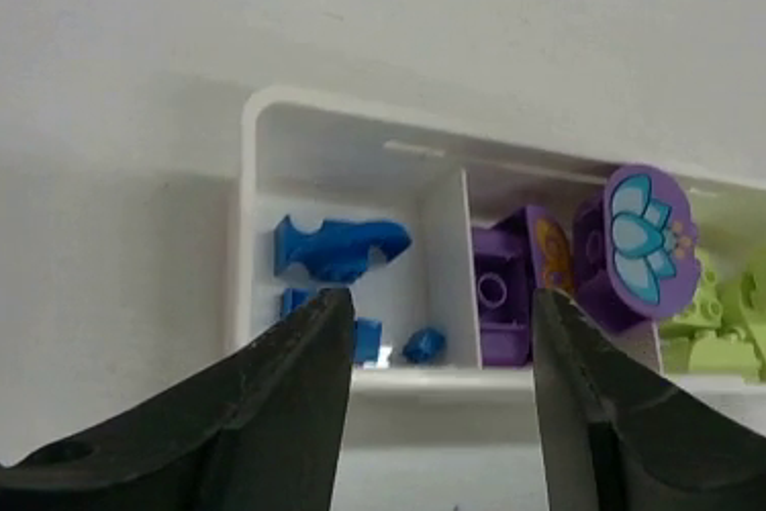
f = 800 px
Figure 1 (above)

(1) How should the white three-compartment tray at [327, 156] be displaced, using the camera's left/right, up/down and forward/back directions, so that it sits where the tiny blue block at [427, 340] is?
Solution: 36 millimeters to the right, 69 millimeters down and 9 millimeters forward.
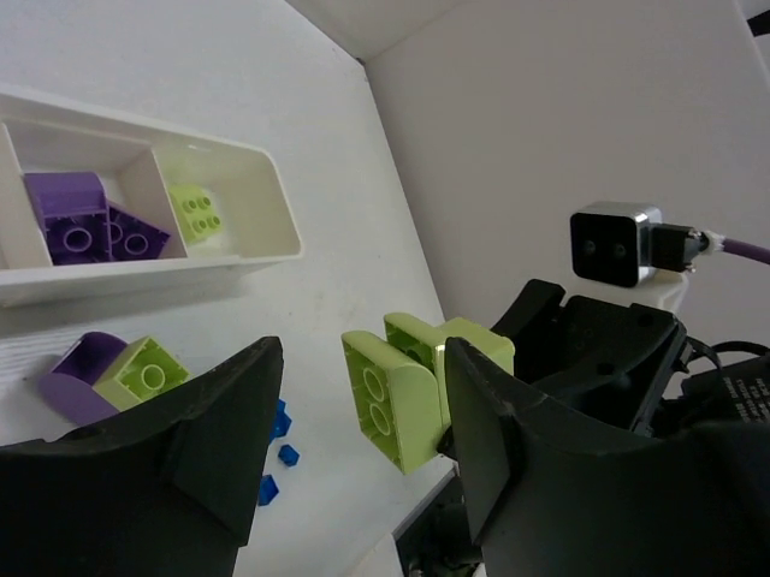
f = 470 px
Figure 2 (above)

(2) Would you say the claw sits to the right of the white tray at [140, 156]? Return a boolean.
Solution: True
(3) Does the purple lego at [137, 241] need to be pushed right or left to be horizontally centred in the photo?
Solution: Right.
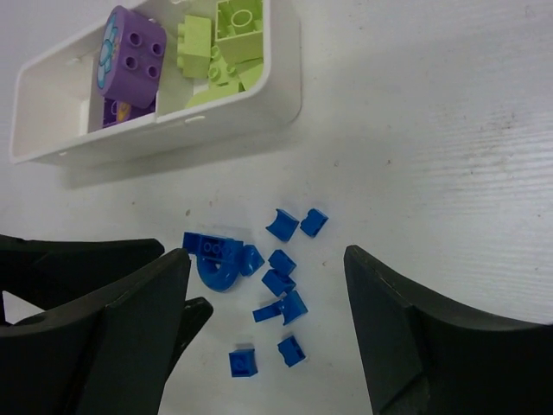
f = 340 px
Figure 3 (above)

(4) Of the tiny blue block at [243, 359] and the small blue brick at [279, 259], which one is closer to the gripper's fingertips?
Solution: The small blue brick.
